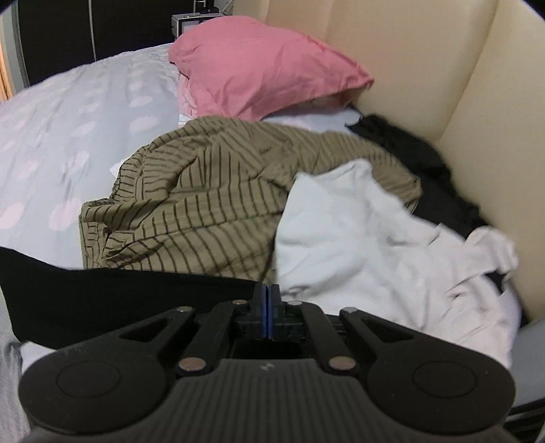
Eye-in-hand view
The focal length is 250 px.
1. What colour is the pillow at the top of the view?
The pillow is pink.
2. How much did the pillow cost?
The photo can't show what the pillow cost, so I can't tell.
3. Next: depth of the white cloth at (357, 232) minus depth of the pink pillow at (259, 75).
-255 millimetres.
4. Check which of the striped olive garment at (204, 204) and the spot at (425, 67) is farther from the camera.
The spot at (425, 67).
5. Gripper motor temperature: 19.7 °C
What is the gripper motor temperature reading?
The gripper motor temperature reads 19.7 °C.
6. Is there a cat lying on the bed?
No, there is no cat on the bed.
